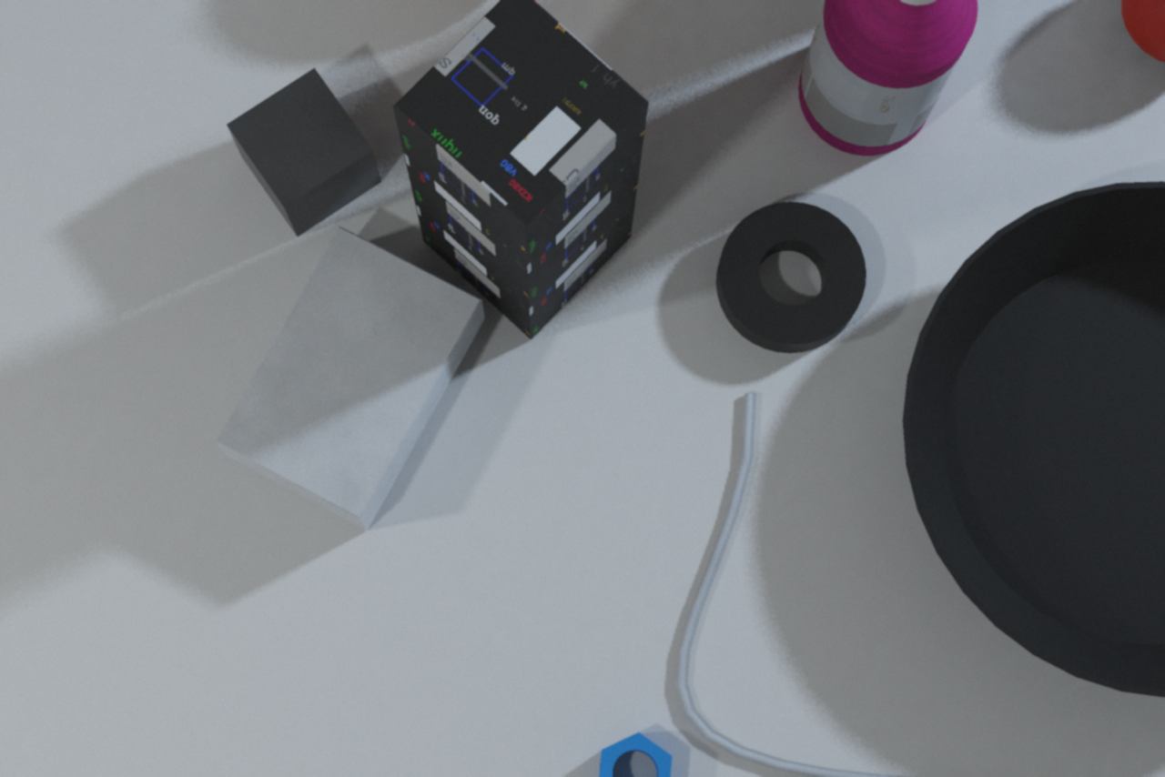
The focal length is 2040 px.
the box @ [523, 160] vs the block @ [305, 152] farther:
block
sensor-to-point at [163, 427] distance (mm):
971
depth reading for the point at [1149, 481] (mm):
967
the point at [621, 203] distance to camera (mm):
910
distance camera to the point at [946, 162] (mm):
1003
